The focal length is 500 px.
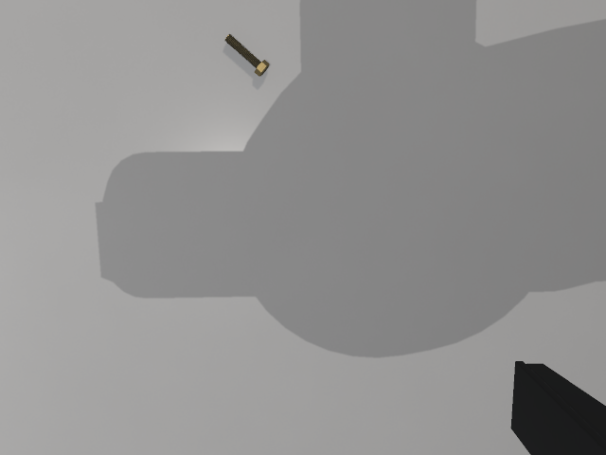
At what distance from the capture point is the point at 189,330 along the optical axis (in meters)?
0.18

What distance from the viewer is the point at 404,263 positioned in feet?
0.60

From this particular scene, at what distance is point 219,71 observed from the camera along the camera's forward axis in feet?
0.56

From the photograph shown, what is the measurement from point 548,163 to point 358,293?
0.269 feet

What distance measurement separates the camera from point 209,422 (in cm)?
19.2

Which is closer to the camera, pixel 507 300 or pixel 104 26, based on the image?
pixel 104 26

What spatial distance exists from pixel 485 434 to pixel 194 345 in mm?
118

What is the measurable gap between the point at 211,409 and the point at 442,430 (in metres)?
0.09

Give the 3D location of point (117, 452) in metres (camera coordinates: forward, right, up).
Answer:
(0.193, -0.071, -0.086)

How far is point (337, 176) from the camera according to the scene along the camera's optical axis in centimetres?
17.7

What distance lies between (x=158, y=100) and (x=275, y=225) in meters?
0.06

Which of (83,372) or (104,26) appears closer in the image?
(104,26)

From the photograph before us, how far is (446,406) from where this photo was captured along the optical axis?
0.19 meters

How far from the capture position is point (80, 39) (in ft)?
0.55

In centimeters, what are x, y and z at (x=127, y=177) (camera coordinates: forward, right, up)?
(17.5, -6.1, 1.7)

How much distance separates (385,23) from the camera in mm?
168

